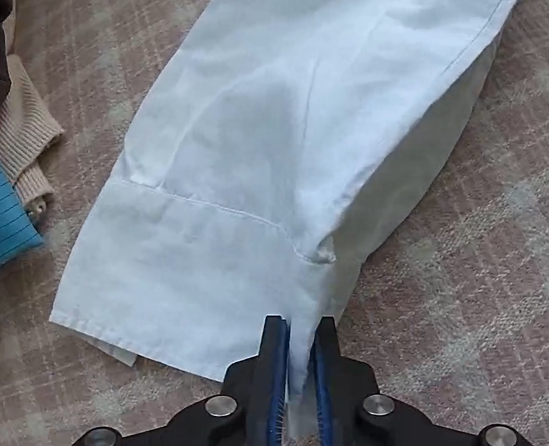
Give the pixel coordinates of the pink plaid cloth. 532,271
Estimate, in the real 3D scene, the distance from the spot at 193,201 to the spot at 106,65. approx. 3.9 inches
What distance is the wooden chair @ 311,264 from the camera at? not in frame
